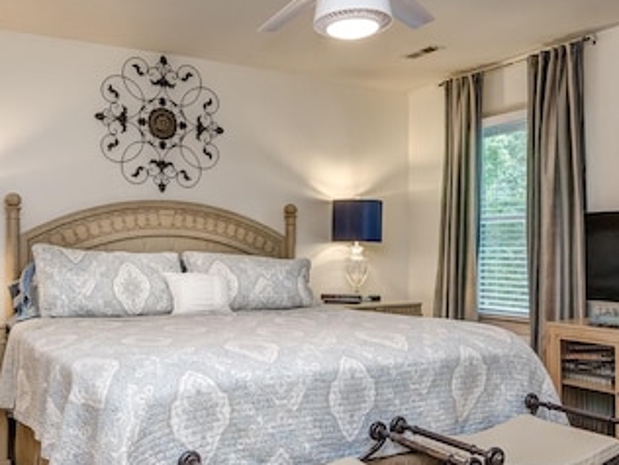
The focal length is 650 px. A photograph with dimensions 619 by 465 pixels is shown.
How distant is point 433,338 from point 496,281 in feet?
8.12

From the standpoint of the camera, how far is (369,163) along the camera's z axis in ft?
18.5

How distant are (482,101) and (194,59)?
2.24 metres

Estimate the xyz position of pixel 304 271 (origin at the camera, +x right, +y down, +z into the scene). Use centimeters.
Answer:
(-4, 27, 440)

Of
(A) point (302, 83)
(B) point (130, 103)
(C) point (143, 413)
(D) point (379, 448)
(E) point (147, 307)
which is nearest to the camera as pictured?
(C) point (143, 413)

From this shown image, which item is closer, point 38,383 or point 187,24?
point 38,383

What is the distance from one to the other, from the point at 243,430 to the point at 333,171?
11.6ft

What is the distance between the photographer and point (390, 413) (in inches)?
98.1

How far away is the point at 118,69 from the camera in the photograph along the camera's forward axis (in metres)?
4.41

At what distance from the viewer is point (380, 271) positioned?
18.6 feet

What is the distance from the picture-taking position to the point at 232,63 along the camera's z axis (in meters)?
4.87

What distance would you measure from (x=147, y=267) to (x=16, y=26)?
5.66 feet

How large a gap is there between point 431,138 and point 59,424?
13.8ft

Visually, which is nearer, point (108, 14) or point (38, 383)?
point (38, 383)

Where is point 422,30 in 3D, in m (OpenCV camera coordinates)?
(0.70, -1.27, 4.23)

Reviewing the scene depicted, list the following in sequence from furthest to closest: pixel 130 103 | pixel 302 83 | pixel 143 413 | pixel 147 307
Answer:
pixel 302 83, pixel 130 103, pixel 147 307, pixel 143 413

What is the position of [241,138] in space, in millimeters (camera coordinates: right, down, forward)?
(-528, -713, 4940)

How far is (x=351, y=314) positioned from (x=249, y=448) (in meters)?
1.68

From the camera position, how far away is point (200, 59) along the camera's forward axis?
4.74 metres

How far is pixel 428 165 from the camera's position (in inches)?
226

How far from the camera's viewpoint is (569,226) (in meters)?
4.45

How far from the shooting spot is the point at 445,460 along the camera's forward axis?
89.4 inches

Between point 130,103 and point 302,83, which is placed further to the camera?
point 302,83
